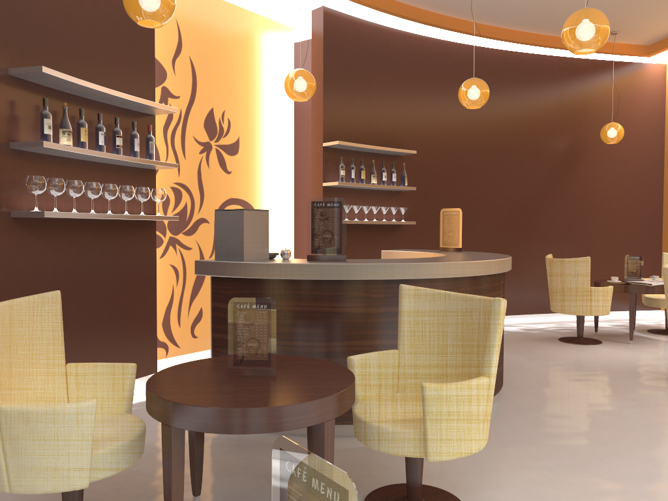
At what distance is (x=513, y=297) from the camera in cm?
820

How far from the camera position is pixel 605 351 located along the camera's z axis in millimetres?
6234

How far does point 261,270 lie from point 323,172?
311cm

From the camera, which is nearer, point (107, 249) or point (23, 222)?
point (23, 222)

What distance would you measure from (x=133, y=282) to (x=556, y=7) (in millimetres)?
5857

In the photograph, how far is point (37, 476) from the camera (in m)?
2.07

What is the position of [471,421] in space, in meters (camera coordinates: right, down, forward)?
(0.58, 0.71, 2.42)

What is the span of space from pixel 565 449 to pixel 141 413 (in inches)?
111

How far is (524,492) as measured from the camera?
289 centimetres

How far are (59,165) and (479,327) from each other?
2.96 metres

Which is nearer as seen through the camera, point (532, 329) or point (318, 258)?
point (318, 258)

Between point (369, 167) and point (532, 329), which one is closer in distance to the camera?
point (369, 167)

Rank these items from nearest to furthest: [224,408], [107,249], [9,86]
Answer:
[224,408] → [9,86] → [107,249]

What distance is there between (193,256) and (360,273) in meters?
3.02

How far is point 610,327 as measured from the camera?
779 centimetres

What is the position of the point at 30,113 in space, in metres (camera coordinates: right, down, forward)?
(-1.94, -0.87, 3.69)

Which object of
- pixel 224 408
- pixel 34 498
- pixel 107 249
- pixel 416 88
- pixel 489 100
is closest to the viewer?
pixel 224 408

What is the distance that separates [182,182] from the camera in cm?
595

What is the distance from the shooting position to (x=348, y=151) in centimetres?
677

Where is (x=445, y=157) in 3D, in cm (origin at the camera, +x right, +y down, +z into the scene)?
(147, -123, 766)

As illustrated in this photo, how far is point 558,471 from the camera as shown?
3.14 metres

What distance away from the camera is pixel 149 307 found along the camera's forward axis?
4762 millimetres

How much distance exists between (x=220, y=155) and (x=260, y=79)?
112 centimetres
